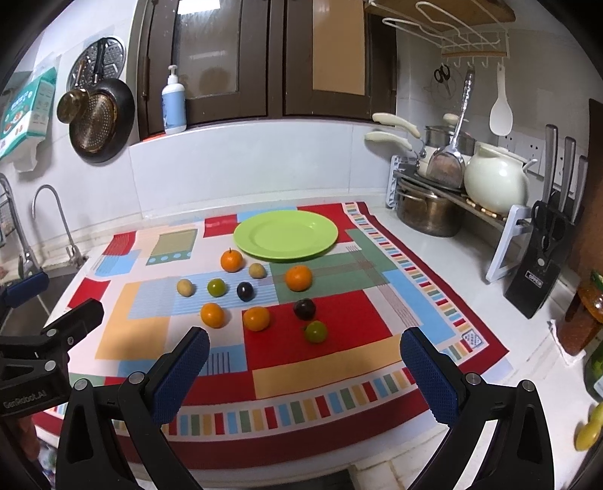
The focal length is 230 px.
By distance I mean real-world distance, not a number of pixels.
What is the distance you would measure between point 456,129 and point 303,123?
1.214 ft

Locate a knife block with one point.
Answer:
(539,271)

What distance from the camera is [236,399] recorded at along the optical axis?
8.01 inches

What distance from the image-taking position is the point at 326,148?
0.553m

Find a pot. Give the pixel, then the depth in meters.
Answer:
(430, 211), 0.496 meters

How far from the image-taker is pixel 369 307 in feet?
1.064

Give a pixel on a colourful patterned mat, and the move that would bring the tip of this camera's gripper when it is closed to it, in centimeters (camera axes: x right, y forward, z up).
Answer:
(332,362), offset (3.0, 11.9, -8.2)

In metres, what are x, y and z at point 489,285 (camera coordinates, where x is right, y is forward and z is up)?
(0.370, 0.355, -0.053)

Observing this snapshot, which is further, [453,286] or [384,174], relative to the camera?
[384,174]

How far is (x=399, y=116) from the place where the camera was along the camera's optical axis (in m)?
0.580

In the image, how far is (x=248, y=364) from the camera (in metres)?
0.242

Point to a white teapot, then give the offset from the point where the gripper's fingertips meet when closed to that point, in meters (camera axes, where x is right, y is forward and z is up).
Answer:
(496, 181), offset (0.344, 0.166, 0.177)

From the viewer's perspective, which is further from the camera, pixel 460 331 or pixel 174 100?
pixel 174 100

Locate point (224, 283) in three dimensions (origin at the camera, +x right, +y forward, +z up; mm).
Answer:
(-123, 340, -37)

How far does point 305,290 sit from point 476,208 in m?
0.365

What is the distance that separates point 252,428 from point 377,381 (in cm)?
14.2

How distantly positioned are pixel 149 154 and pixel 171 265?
0.976 ft

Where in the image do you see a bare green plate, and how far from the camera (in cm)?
(285, 235), 49.8 cm

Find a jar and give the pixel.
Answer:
[584, 313]

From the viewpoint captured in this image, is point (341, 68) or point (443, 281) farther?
point (341, 68)

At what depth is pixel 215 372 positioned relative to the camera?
0.750ft

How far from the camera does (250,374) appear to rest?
9.14 inches

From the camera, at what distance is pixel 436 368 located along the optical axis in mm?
70
